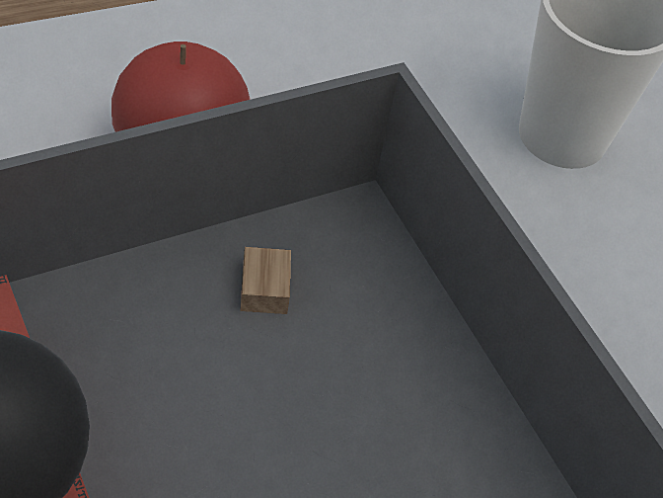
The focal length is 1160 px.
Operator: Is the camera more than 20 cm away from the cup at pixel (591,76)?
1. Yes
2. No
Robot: 1
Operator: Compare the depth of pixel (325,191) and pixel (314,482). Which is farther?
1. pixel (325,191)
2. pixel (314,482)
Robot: 1
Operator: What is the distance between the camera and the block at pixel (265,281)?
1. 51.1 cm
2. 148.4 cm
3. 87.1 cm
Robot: 1
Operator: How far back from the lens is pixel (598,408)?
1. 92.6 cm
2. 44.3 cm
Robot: 2
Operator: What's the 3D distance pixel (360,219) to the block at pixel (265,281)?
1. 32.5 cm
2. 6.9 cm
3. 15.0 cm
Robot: 2
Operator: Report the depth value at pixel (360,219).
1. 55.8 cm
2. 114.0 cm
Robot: 1
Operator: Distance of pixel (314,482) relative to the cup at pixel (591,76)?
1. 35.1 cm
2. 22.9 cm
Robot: 2
